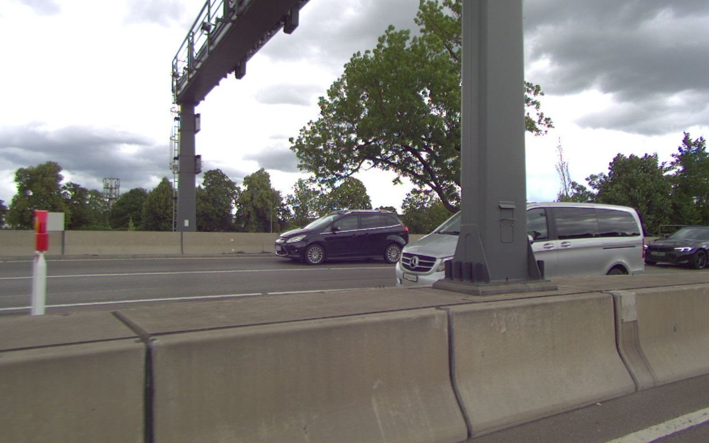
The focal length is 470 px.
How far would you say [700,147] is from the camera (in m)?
33.3

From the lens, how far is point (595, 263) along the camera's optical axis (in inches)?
361

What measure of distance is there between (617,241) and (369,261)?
23.2 ft

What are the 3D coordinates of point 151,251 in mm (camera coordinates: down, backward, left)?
(924, -14602, 6501)

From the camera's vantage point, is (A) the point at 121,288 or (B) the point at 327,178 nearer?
(A) the point at 121,288

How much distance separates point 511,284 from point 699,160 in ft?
119

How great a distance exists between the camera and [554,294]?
4.12 metres

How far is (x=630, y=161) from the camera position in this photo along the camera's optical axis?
33337 millimetres

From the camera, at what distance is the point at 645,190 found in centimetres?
3280

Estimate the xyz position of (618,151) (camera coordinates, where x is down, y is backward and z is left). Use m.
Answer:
(-4.84, -34.70, -18.83)

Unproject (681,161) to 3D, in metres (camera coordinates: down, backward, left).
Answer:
(-3.94, -33.25, -22.13)

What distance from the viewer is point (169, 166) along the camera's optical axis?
16911 mm

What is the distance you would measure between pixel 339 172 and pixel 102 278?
2053cm

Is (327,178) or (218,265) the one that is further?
(327,178)

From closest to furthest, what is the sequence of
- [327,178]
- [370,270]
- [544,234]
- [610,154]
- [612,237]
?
1. [544,234]
2. [612,237]
3. [370,270]
4. [327,178]
5. [610,154]

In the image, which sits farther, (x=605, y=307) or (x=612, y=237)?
(x=612, y=237)

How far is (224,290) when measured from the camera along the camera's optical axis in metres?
8.62

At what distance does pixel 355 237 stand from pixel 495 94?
1049 cm

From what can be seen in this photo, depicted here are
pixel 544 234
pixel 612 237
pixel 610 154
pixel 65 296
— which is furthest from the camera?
pixel 610 154

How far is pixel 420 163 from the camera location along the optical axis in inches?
1112

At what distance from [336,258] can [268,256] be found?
2.33 meters

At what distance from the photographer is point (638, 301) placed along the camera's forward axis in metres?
4.76

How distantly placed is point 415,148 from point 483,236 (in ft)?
76.5
